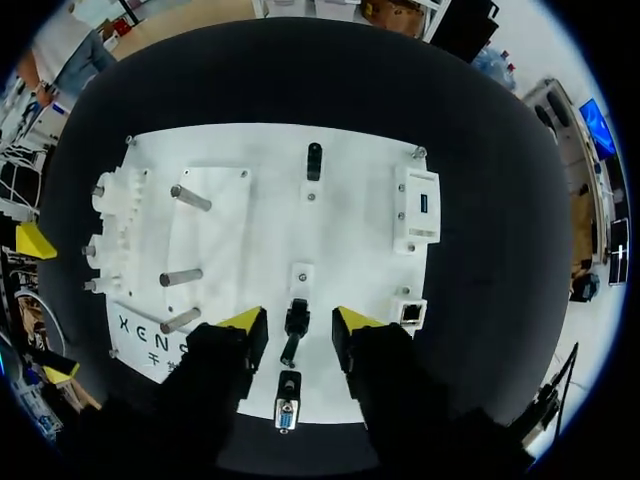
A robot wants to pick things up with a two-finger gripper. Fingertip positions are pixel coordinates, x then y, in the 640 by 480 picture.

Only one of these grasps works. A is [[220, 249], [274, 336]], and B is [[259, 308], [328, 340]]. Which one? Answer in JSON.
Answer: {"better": "B", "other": "finger_hits_object"}

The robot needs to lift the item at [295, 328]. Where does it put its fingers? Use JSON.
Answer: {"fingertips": [[268, 314], [325, 328]]}

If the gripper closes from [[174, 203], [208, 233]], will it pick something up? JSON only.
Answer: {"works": true}

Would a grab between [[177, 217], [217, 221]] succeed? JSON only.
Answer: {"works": true}

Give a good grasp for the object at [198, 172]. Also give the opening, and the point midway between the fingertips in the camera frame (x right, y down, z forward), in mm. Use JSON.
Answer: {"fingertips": [[169, 206], [230, 217]], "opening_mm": 52, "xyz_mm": [-75, -16, 129]}

